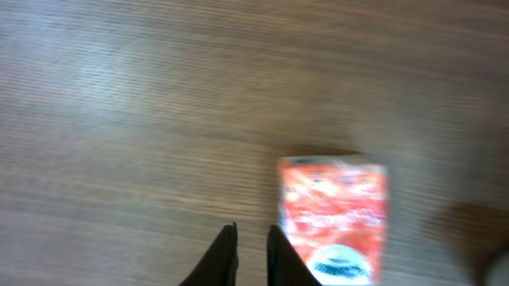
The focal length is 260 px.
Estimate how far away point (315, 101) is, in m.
0.16
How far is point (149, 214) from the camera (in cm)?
17.2
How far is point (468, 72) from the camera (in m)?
0.15
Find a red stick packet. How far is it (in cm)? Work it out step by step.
Position in the image: (332, 210)
Edges: (280, 221), (386, 219)
Apparent size = √((386 − 280)² + (221 − 219)²) = 106 px
Actual size ≈ 5.8 cm
Distance = focal length × actual size / apparent size = 260 × 5.8 / 106 = 14.2 cm
